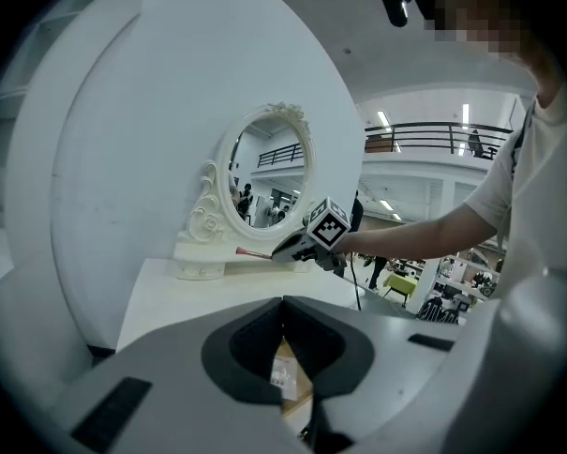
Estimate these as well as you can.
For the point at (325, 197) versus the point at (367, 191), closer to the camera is the point at (325, 197).
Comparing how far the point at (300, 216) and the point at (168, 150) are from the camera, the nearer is the point at (168, 150).
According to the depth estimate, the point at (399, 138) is 248.5 cm from the camera.
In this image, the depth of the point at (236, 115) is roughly 51.0 cm.
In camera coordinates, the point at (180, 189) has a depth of 47.6 cm.
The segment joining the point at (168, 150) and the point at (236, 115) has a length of 32.2 cm.
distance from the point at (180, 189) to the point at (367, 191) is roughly 484.3 cm
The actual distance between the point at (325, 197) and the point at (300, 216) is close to 25.7 cm.
